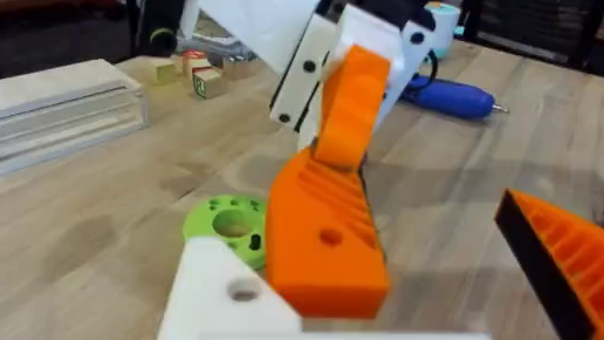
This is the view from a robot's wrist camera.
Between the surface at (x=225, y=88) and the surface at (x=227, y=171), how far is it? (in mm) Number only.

201

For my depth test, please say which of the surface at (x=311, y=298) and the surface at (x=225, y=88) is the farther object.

surface at (x=225, y=88)

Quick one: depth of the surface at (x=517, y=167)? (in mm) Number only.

534

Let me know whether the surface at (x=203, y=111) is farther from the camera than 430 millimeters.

yes

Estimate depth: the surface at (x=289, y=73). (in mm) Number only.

258

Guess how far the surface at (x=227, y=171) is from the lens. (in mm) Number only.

474

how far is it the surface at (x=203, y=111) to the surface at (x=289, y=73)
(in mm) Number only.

345

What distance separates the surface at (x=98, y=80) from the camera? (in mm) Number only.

511

